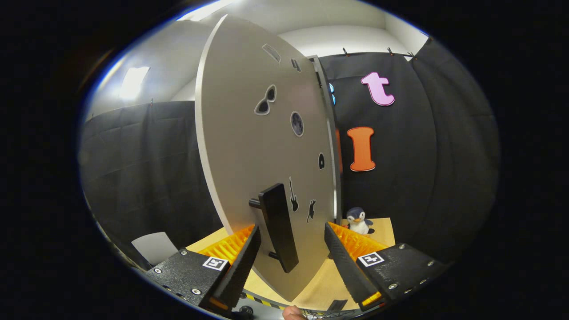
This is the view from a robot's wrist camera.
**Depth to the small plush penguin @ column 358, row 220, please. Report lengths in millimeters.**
625 millimeters

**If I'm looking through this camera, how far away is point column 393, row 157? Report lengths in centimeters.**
71.2 centimeters

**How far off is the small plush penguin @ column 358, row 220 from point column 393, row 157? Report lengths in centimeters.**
47.4 centimeters

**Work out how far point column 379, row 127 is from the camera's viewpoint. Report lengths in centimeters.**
71.9 centimeters

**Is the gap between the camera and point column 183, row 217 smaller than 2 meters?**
yes

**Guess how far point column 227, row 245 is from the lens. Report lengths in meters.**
0.098 meters

